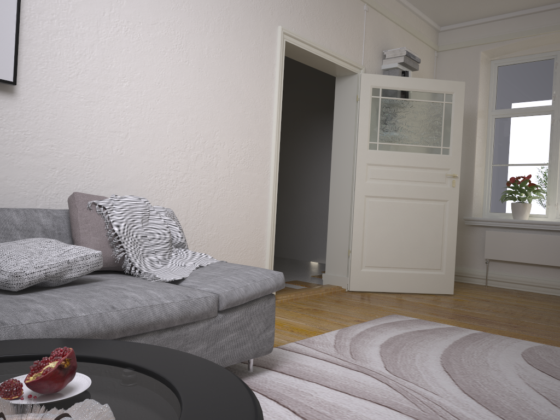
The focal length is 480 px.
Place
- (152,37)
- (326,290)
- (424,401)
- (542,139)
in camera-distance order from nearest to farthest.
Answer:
(424,401) → (152,37) → (326,290) → (542,139)

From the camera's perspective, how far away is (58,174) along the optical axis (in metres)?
2.64

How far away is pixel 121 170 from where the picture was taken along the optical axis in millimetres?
2920

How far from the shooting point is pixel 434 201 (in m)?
4.89

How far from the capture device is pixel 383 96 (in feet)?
15.8

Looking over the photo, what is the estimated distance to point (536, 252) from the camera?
5.35 metres

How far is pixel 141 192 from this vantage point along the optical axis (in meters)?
3.03

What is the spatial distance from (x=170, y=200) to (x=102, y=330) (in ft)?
5.42

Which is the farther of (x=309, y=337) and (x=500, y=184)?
(x=500, y=184)

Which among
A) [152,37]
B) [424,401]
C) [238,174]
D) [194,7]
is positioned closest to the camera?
[424,401]

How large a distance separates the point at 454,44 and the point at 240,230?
4.04 m

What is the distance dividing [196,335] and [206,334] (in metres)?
0.06

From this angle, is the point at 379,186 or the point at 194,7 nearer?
the point at 194,7

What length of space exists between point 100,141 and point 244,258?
1414 mm

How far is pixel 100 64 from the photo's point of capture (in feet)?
9.16

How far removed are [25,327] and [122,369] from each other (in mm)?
574

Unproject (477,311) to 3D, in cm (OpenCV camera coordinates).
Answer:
(153, 87, 417)

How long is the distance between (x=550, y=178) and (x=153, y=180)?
4671mm

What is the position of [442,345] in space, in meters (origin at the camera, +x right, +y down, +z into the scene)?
(0.88, 0.83, 2.99)

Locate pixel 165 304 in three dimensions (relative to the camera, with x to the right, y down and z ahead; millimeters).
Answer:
(-509, 359, 1842)

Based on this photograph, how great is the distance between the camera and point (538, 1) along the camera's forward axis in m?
5.30

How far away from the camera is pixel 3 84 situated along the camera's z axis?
7.91 feet

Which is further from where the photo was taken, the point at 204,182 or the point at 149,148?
the point at 204,182
